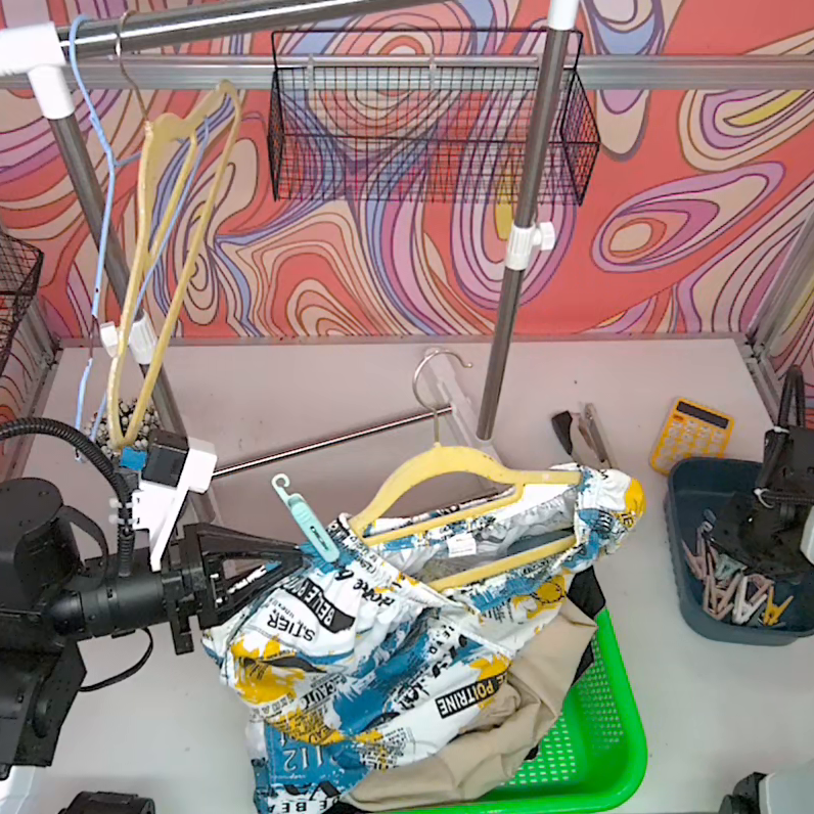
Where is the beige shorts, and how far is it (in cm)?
(488, 752), 72.0 cm
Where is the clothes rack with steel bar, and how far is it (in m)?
(49, 53), 0.487 m
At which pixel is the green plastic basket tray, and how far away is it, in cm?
(589, 756), 82.0 cm
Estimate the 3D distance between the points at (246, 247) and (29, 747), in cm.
81.7
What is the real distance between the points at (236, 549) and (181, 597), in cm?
5.5
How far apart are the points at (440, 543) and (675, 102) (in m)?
0.699
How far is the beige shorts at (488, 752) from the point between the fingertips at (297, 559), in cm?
30.9
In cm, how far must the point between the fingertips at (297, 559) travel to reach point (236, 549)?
5.2
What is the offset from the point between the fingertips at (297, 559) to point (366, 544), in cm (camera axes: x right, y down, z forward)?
5.3, -0.8, 2.2
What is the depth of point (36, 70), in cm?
49.8
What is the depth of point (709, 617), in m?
0.904
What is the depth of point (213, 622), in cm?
54.3
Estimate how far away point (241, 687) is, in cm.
58.8
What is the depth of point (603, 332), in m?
1.252
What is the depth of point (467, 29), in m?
0.901
